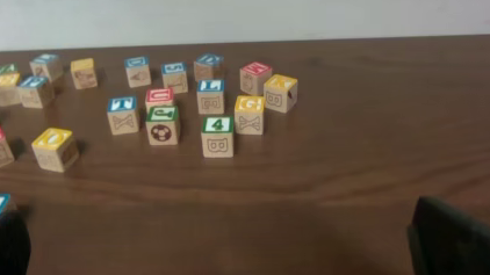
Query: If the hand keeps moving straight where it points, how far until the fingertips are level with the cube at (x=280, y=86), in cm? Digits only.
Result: 32.5
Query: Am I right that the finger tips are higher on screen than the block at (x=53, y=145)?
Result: no
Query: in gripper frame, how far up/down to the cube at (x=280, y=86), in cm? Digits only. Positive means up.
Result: -9.1
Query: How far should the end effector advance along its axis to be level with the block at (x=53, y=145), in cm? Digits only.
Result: 23.7
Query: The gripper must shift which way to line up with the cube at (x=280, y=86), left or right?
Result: right
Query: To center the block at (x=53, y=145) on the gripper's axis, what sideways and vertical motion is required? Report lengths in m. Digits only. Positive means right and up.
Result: [-0.152, -0.117]
